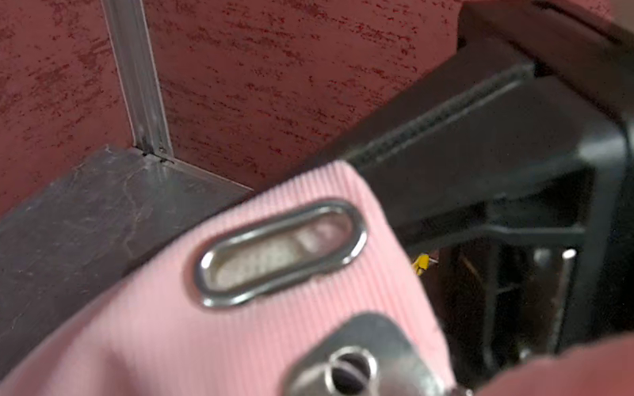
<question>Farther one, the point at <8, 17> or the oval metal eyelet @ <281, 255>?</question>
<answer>The point at <8, 17></answer>
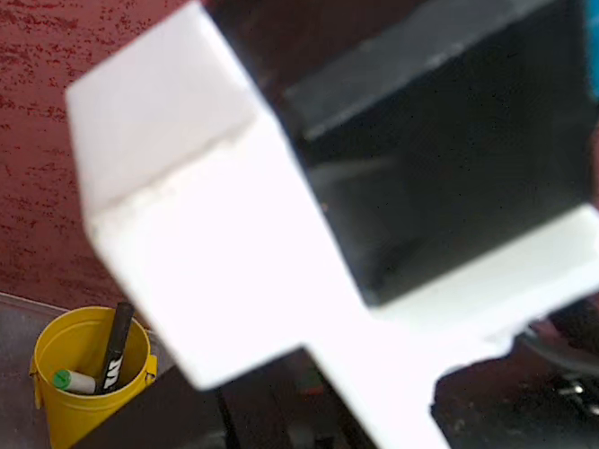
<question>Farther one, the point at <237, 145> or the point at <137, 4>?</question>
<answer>The point at <137, 4></answer>
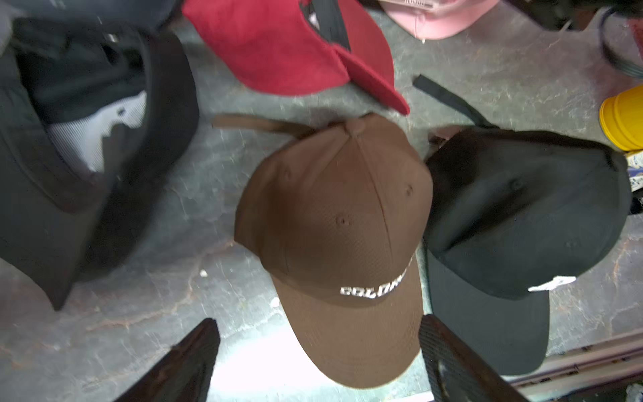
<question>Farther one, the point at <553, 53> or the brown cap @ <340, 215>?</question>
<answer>The point at <553, 53></answer>
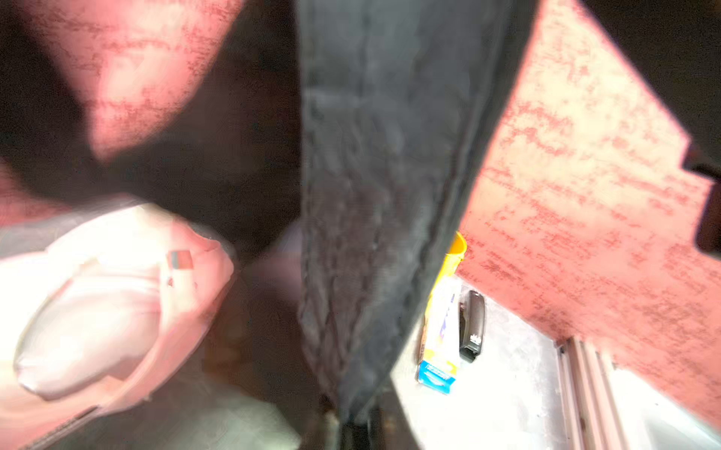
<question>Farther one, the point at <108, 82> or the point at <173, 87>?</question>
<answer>The point at <173, 87></answer>
